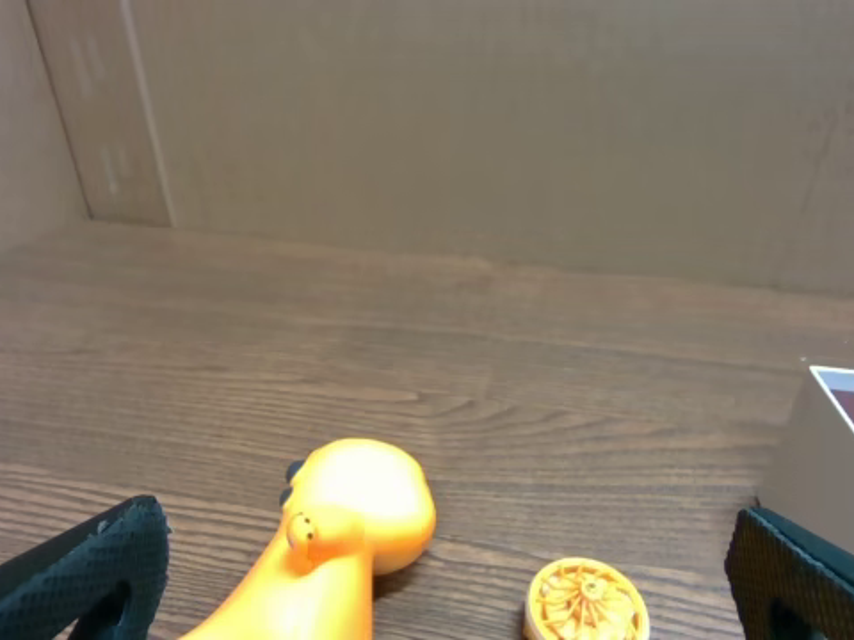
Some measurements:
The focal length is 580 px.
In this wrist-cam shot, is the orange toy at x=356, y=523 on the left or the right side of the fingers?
left
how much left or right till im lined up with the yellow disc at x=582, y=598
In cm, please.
right 5.7
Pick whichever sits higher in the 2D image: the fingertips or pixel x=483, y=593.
the fingertips
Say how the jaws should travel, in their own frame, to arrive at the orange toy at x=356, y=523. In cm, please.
left 3.8, down 10.2, forward 10.2
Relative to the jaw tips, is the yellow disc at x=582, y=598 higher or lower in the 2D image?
lower
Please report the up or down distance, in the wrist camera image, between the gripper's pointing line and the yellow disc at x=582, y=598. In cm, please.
down 14.5
